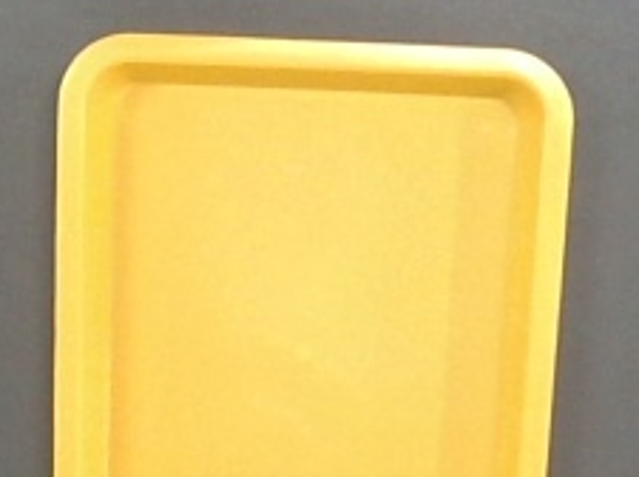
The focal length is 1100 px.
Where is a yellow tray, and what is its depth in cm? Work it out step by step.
Pixel: (316, 228)
Endpoints: (58, 338), (552, 360)
Span in the image = sqrt((552 - 58)^2 + (360 - 338)^2) = 494 px
Real span ≈ 26.2 cm
Depth = focal length * real span / span in the image = 1100 * 26.2 / 494 = 58.3 cm
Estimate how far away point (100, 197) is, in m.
0.59
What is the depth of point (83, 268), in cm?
58.0
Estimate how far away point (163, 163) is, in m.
0.60
